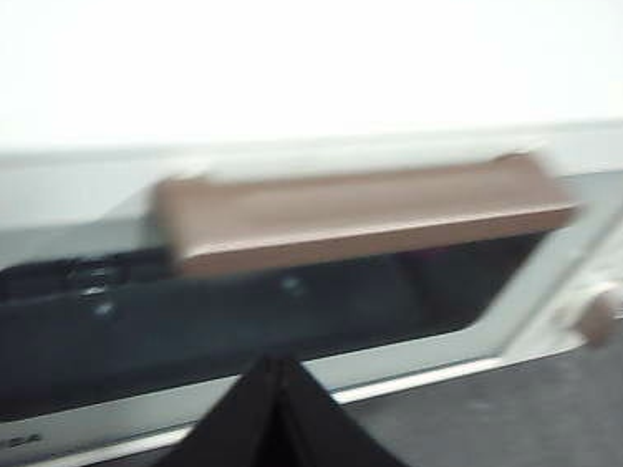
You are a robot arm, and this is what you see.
> What's the distance to the handle seen at x=363, y=211 from the camera position, in inches? Just the number.
8.2
> For this image, determine the depth of the surface at x=55, y=394. (in inches) Just the number.
10.4
> Work out how far the surface at x=275, y=439 is from the camera's viewpoint. (in inches) Just the number.
4.4
> In three-dimensional space, how far apart are the handle seen at x=363, y=211 and the surface at x=158, y=358, in inches? Just the number.
4.3
> How far is the surface at x=280, y=370 from me, looking through this camera, in inches? Just the number.
4.8
